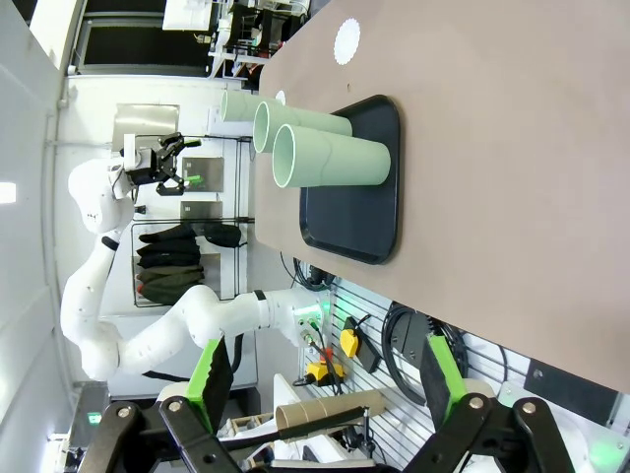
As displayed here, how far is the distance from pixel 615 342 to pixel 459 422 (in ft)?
0.843

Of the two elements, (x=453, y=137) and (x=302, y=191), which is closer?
(x=453, y=137)

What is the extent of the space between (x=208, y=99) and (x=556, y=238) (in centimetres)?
449.7

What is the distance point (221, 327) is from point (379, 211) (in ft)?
1.898

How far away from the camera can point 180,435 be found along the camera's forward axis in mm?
86

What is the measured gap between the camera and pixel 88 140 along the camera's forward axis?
358.8 centimetres

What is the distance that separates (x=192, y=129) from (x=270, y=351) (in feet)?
9.321

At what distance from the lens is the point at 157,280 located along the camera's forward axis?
3805mm

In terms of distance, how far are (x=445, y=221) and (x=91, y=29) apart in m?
5.066

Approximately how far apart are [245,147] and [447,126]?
4.170 meters

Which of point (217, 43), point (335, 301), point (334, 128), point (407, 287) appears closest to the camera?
point (407, 287)

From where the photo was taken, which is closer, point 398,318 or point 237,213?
point 398,318

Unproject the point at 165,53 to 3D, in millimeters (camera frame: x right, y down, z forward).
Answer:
(-1910, -2457, 3799)

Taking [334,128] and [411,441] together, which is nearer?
[334,128]

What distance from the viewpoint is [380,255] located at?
0.546m

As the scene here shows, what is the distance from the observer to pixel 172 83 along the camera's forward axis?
3874 millimetres

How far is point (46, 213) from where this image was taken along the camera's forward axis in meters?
3.341

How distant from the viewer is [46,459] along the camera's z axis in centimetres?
223.1

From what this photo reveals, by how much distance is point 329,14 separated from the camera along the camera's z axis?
26.07 inches

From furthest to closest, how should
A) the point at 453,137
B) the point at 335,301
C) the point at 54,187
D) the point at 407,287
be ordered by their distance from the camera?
the point at 54,187
the point at 335,301
the point at 407,287
the point at 453,137

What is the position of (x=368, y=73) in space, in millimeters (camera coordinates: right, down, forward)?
(89, -294, 553)

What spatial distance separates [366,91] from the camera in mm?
563

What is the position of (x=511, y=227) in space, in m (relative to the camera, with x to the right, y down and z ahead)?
(0.203, -0.021, 0.332)
